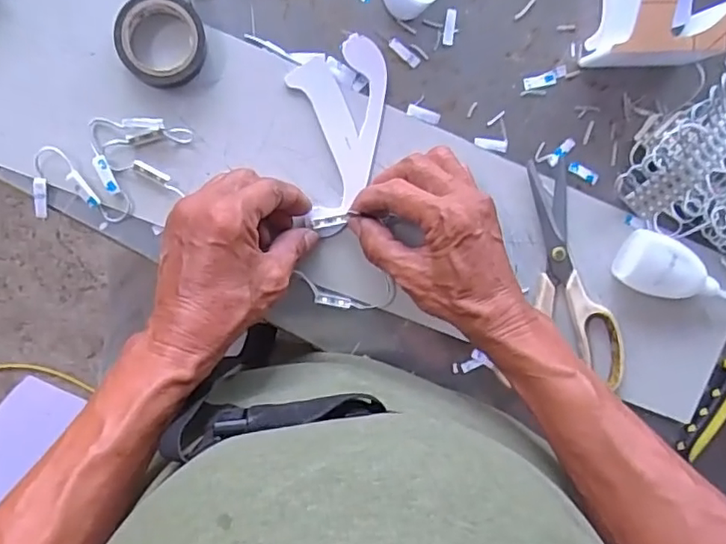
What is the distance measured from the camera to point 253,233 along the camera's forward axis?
1.167 feet

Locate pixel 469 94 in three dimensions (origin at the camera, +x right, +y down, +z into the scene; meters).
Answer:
(0.078, -0.131, 0.448)

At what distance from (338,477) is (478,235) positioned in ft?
0.600

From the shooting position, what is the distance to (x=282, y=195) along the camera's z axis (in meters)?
0.381

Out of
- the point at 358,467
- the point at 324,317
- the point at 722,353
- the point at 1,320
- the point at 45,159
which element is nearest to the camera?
the point at 358,467

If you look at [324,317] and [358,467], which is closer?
[358,467]

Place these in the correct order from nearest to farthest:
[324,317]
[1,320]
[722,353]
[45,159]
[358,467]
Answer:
[358,467], [45,159], [324,317], [722,353], [1,320]

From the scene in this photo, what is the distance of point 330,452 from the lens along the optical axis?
26.5 centimetres

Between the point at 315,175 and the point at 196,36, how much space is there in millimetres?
121

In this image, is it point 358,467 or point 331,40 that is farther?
point 331,40

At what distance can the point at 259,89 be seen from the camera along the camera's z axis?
0.415 m

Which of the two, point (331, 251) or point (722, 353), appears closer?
point (331, 251)

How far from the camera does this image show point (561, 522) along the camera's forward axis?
272 millimetres

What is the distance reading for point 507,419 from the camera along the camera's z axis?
42.4 centimetres

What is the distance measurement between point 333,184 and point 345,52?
0.093 metres

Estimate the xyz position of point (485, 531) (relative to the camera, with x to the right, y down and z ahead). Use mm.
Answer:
(49, 104, 244)

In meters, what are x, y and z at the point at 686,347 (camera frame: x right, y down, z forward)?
(0.267, 0.063, 0.514)

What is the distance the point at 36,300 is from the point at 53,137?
2.786 ft

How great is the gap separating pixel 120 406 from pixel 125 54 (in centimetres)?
22.4

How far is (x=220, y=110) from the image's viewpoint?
1.351ft

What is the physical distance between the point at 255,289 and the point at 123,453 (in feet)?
0.380

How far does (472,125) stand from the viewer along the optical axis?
0.452 meters

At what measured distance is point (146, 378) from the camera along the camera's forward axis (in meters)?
0.330
